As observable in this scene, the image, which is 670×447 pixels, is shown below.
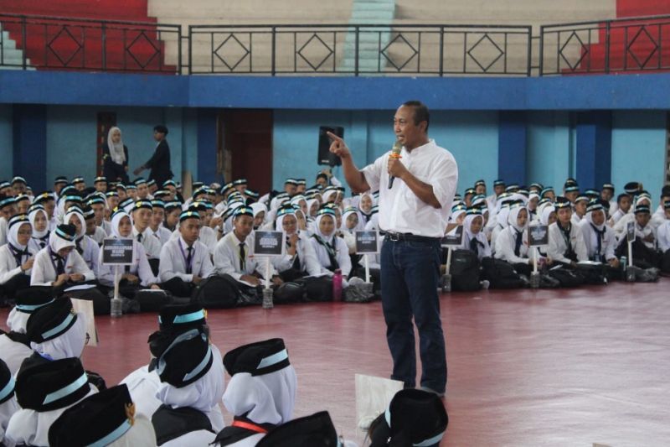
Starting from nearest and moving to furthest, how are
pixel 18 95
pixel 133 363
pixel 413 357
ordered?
1. pixel 413 357
2. pixel 133 363
3. pixel 18 95

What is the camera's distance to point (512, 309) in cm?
1206

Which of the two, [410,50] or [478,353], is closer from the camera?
[478,353]

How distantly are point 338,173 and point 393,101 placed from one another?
2.40 meters

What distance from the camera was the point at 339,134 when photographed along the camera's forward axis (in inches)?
770

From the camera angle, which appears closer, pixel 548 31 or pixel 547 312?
pixel 547 312

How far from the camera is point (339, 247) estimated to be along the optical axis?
13547 millimetres

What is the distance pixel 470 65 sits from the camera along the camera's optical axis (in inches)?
907

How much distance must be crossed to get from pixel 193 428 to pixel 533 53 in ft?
63.5

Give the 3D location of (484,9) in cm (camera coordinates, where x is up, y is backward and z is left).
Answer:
(457, -2392, -320)

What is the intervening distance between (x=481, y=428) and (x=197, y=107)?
1746cm

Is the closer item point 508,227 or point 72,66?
point 508,227

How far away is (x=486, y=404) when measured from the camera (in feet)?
23.6

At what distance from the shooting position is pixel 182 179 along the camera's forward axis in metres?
23.5

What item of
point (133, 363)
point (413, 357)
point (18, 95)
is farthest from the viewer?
point (18, 95)

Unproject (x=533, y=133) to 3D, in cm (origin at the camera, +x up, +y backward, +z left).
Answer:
(184, -2294, -407)

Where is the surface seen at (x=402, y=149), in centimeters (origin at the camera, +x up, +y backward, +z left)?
(46, -701, -42)

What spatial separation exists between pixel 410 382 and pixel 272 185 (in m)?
17.0

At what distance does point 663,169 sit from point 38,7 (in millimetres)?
13053

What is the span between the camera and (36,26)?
22.7 m

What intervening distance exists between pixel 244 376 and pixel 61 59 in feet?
61.3

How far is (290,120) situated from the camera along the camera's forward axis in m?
23.2

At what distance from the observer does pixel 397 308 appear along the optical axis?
272 inches
